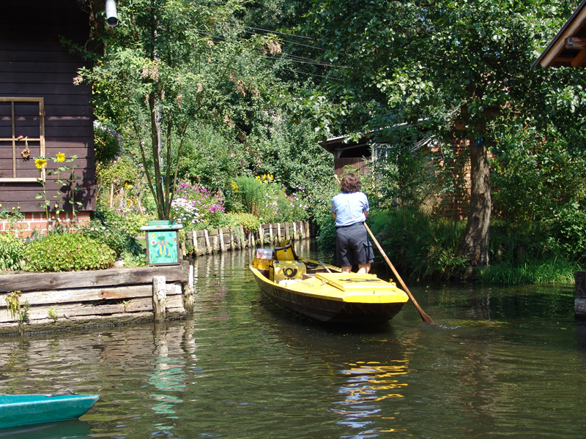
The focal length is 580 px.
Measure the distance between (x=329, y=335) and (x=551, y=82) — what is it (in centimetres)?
568

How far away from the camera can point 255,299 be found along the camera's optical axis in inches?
413

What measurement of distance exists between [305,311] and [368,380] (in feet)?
8.76

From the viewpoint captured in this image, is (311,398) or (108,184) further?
(108,184)

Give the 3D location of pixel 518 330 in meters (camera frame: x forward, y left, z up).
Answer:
(7.46, -2.89, -1.42)

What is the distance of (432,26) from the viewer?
441 inches

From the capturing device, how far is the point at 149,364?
20.4ft

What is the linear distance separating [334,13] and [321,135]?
242 centimetres

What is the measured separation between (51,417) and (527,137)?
10.4 m

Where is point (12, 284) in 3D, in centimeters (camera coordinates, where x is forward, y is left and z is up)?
(763, 367, -86)

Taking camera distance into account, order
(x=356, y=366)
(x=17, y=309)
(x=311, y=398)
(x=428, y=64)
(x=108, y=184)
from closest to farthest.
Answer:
1. (x=311, y=398)
2. (x=356, y=366)
3. (x=17, y=309)
4. (x=428, y=64)
5. (x=108, y=184)

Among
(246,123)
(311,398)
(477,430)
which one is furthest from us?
(246,123)

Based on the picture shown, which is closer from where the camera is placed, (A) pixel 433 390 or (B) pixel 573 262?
(A) pixel 433 390

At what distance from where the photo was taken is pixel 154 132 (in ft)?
32.0

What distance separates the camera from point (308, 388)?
536 cm

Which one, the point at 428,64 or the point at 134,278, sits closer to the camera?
the point at 134,278

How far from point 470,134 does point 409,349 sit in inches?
223

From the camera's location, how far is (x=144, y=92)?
8.69 metres

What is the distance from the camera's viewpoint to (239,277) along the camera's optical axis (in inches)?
517

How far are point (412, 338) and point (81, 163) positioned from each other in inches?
239

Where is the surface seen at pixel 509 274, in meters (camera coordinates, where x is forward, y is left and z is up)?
(11.31, -4.20, -1.06)

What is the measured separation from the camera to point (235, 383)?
552 cm

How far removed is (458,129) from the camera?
11477 mm
